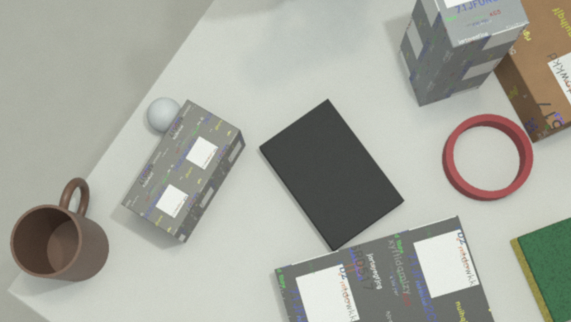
Can you measure the box at (x=185, y=170) to the book at (x=387, y=306)?
25.0 centimetres.

What depth does the camera see the book at (x=387, y=306) at?
76.3 centimetres.

Could you estimate how far the mug at (x=58, y=237) is from the camera?
81.4 centimetres.

